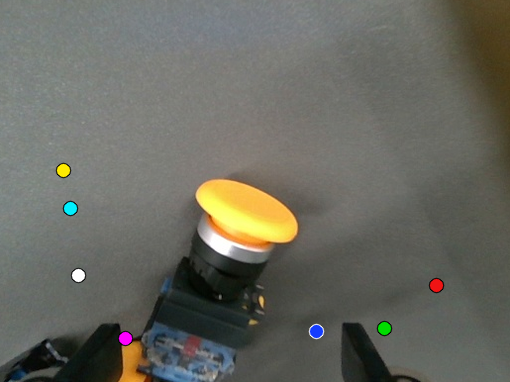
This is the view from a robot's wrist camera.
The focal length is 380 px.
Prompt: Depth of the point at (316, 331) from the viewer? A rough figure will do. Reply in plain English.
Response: Somewhere near 175 millimetres.

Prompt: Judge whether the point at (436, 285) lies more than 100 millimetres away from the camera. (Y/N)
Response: Y

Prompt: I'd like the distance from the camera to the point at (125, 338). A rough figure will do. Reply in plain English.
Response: The camera is 171 millimetres from the point at (125, 338).

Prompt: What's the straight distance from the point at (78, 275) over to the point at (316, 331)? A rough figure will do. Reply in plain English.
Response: Straight line: 109 millimetres.

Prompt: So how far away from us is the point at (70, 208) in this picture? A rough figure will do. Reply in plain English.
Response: 155 millimetres from the camera.

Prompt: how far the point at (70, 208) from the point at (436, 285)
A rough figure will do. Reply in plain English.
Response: Straight line: 163 millimetres.

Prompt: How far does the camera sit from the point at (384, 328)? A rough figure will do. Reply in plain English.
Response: The depth is 177 millimetres.

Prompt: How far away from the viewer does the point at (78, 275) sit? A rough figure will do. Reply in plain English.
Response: Around 162 millimetres.

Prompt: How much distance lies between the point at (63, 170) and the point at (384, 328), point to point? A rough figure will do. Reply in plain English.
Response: 157 millimetres

